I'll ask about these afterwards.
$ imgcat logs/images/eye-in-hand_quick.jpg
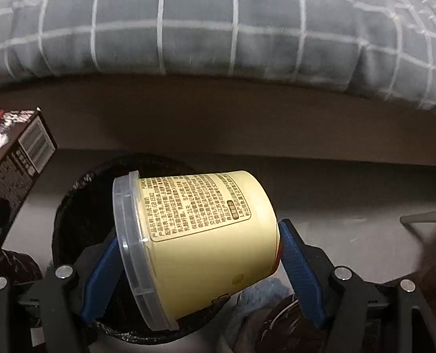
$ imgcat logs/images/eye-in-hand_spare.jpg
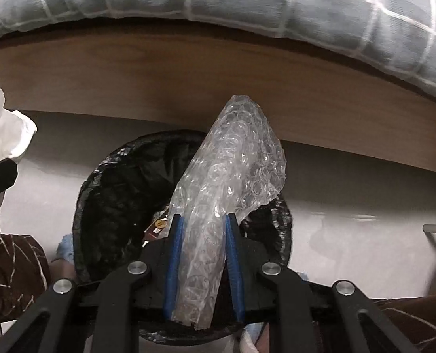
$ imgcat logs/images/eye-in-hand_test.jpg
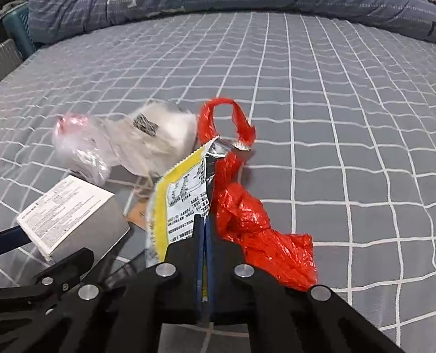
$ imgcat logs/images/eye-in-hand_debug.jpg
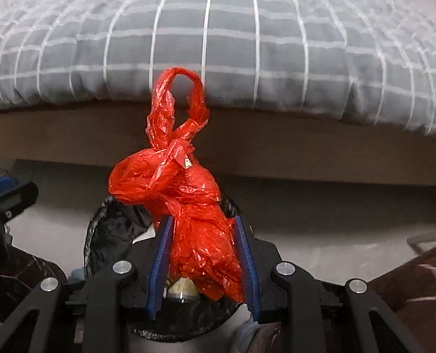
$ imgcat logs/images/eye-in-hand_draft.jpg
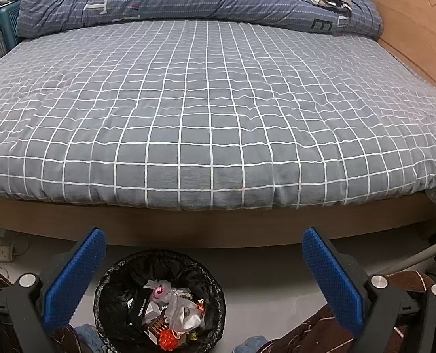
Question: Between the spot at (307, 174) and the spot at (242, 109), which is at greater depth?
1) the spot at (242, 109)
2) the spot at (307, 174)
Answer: 1)

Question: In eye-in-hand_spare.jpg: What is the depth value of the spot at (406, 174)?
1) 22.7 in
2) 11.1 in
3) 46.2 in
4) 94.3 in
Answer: 1)

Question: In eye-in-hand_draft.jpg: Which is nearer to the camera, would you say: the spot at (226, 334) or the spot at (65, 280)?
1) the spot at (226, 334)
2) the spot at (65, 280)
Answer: 2)

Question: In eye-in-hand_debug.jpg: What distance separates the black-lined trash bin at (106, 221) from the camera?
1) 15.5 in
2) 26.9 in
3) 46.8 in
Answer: 1)

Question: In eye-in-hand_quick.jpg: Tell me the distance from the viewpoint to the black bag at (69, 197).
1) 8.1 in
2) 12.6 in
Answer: 2)

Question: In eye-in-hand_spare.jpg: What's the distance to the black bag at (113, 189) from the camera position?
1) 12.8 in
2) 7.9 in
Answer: 1)

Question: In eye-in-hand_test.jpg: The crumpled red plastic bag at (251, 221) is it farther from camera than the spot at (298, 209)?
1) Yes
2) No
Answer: 2)

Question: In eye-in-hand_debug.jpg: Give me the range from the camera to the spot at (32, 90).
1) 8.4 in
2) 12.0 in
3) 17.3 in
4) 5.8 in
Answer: 1)

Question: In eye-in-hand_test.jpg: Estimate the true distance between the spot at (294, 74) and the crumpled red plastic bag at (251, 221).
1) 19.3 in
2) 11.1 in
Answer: 2)

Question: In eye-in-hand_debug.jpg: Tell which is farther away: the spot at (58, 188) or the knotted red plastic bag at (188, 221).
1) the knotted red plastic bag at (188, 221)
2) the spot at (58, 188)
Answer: 2)

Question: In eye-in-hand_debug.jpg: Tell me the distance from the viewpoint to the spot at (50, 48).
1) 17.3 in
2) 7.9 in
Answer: 2)

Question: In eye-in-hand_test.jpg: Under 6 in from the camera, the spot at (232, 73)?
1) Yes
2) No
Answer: 2)

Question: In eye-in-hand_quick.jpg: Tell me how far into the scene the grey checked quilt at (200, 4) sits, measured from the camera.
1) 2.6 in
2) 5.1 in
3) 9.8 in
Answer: 2)

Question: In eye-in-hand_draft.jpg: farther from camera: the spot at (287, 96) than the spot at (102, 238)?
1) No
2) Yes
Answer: 2)

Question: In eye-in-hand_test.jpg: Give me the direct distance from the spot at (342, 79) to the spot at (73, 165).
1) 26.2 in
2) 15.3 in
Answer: 2)

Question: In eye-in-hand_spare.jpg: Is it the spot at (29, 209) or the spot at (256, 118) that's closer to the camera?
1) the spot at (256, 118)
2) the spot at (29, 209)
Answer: 1)

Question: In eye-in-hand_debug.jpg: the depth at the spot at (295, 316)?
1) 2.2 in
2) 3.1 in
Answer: 1)

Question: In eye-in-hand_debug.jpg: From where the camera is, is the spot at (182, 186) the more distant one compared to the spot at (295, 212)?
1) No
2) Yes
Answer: 1)

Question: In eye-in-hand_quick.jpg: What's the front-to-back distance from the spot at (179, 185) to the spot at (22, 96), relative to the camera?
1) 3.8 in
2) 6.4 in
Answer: 1)

